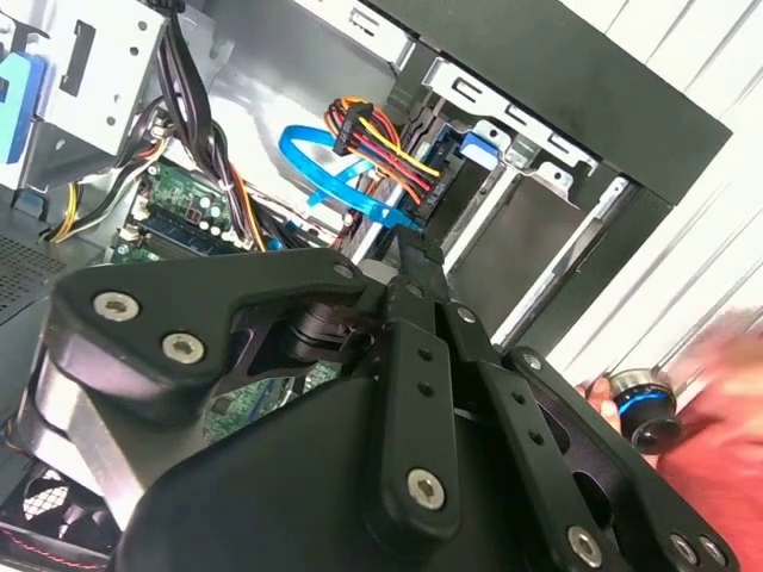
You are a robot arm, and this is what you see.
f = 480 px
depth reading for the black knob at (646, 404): 421 millimeters
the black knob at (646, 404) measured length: 78 millimeters
